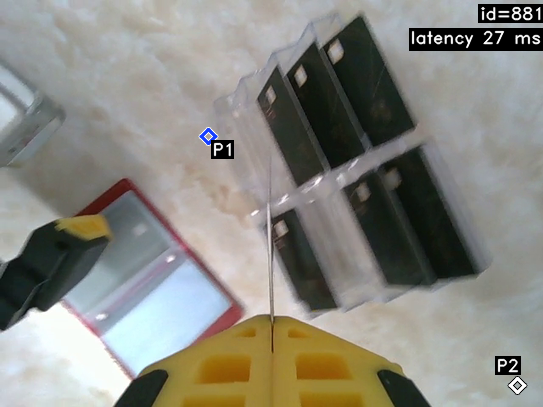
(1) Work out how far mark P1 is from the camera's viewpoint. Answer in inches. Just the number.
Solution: 12.1
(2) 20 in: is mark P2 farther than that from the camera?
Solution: Nope.
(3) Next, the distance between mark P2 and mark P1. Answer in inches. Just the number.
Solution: 14.7
